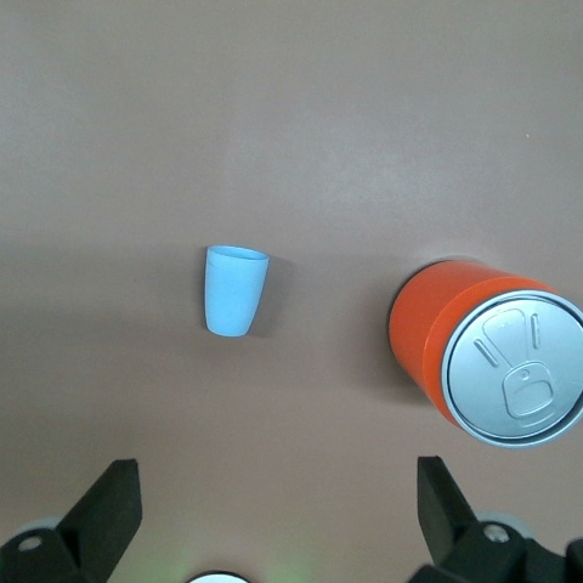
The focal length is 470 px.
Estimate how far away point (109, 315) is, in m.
0.647
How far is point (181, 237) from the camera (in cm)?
63.2
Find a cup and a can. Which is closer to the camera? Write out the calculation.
Cup: at (236, 270), depth ≈ 57.4 cm
Can: at (503, 352), depth ≈ 46.9 cm
Comparison: 46.9 < 57.4
Closer: can
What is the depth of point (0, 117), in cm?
59.2
